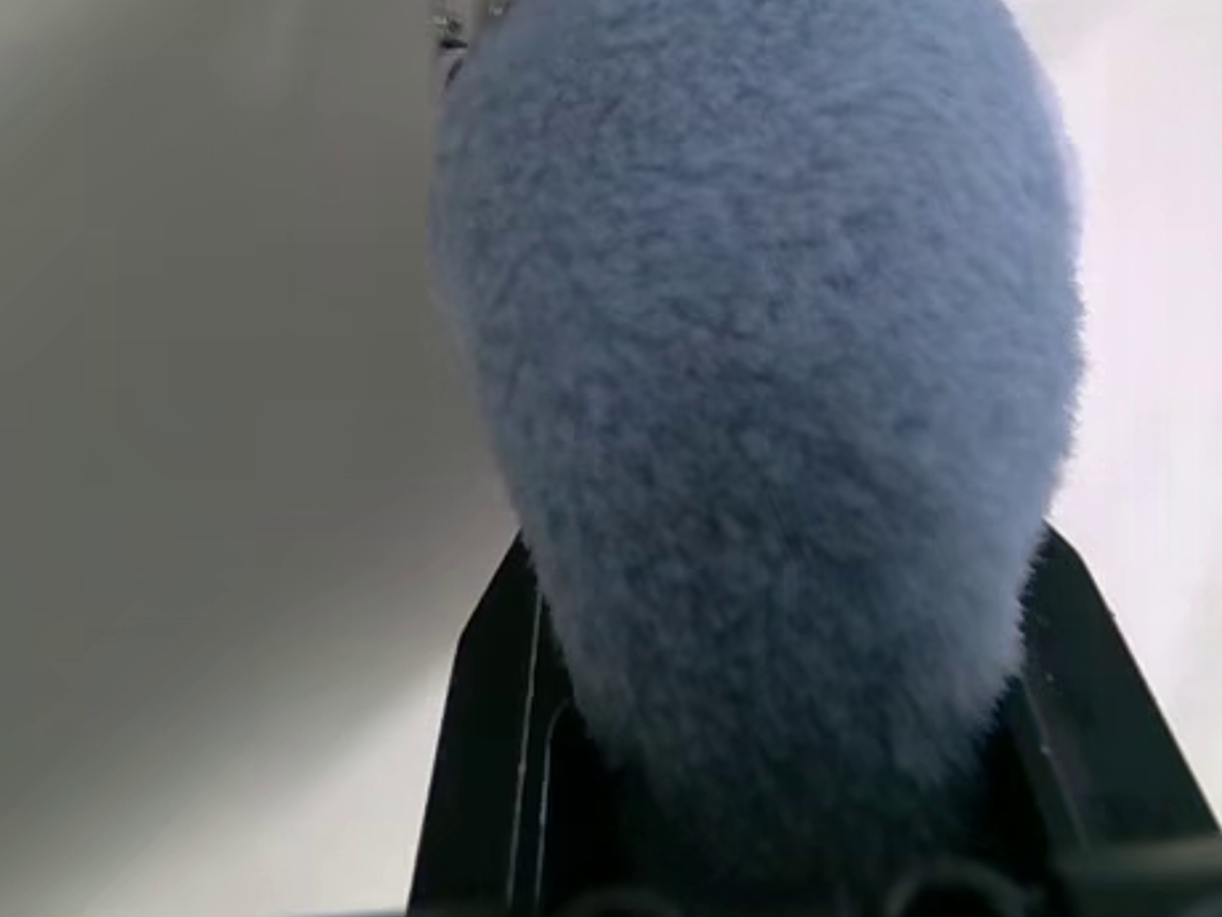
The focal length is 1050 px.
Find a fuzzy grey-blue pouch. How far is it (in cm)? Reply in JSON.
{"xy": [769, 357], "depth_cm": 5.7}
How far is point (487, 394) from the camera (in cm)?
6.4
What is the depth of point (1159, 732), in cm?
6.1
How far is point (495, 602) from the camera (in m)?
0.076
